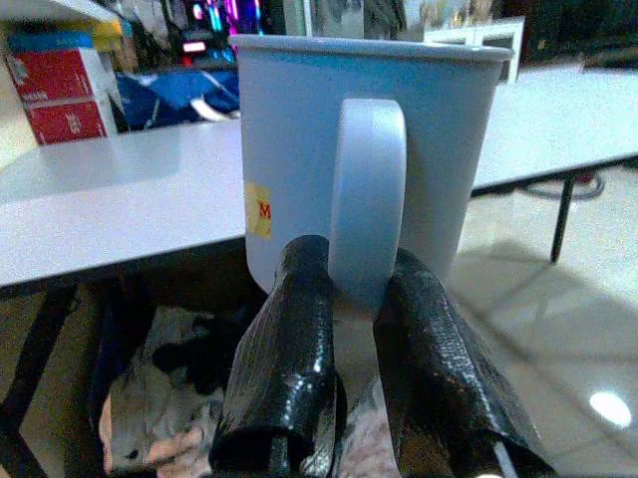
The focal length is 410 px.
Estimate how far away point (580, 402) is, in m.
1.020
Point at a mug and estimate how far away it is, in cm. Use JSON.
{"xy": [364, 129], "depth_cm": 8.1}
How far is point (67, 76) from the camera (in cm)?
86.0
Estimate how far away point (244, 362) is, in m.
0.063
